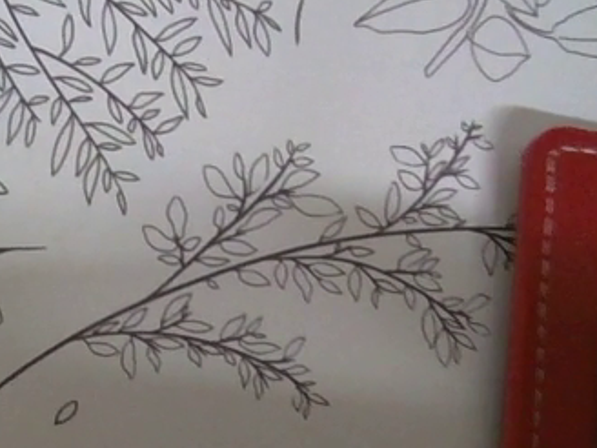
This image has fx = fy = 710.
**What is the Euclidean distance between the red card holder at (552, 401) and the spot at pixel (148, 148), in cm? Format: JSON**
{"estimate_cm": 6.6}

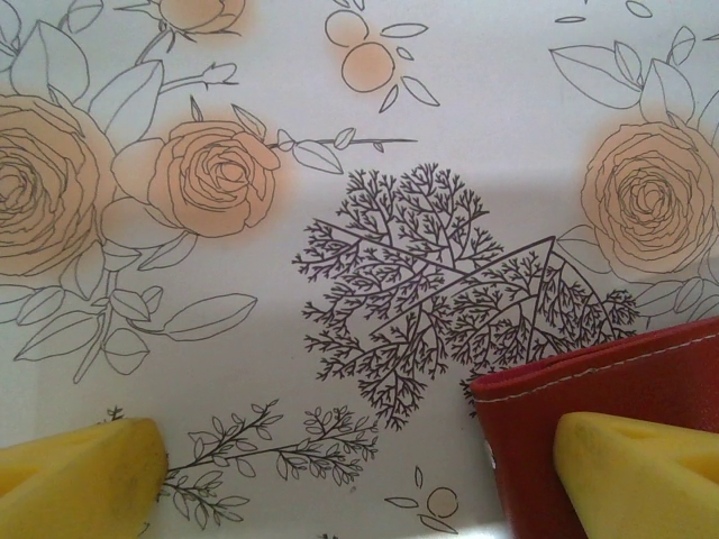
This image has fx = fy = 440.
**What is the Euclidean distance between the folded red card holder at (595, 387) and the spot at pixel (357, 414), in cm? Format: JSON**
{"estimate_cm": 5.2}

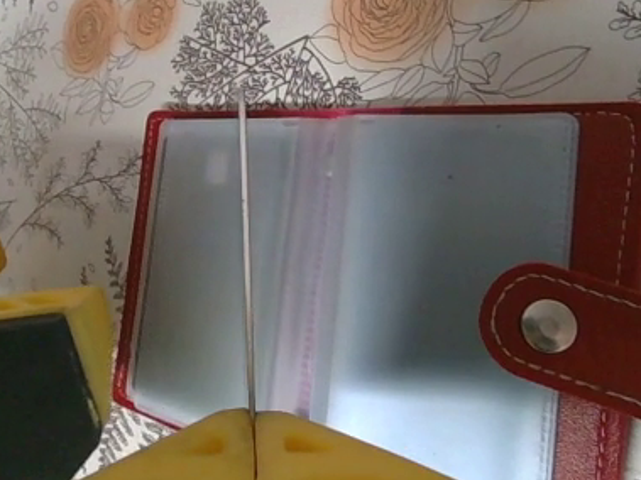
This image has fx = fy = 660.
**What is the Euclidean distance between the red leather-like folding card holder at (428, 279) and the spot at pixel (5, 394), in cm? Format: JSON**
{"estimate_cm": 10.2}

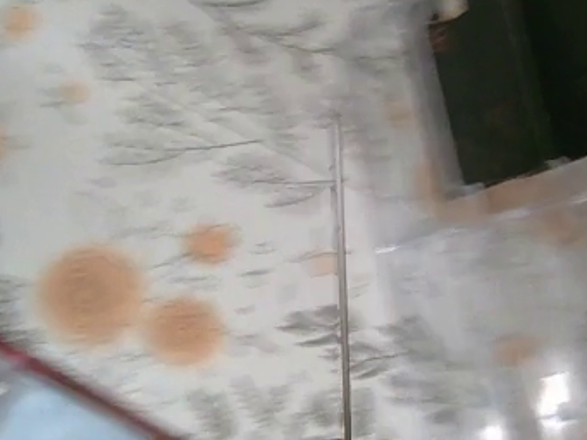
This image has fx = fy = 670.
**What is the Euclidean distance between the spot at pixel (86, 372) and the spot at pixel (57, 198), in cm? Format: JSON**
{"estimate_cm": 7.4}

